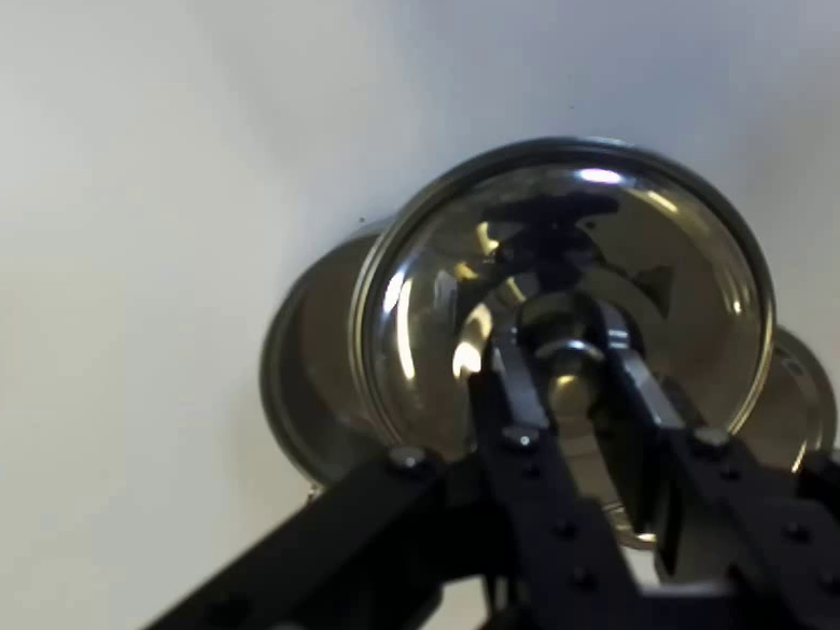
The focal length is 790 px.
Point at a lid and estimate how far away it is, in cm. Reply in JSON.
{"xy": [564, 214], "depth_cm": 18.6}
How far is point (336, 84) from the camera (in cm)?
24.6
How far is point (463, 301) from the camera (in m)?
0.19
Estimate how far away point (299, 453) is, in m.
0.26
